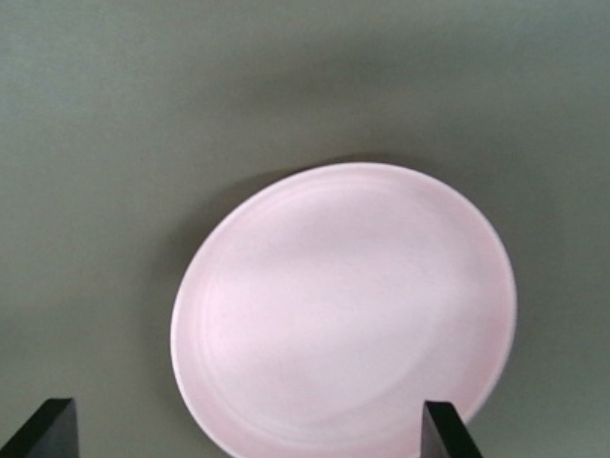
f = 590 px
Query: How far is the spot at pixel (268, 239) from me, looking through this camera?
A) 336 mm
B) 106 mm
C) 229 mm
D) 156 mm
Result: A) 336 mm
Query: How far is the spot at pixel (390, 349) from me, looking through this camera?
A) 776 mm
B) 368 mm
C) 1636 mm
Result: B) 368 mm
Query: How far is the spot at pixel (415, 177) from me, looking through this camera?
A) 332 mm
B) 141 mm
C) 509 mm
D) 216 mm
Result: A) 332 mm
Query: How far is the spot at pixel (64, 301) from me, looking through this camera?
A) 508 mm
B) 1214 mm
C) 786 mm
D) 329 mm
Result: D) 329 mm
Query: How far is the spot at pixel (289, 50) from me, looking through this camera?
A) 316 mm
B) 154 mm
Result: A) 316 mm
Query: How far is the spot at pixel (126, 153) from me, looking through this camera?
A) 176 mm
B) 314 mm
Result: B) 314 mm
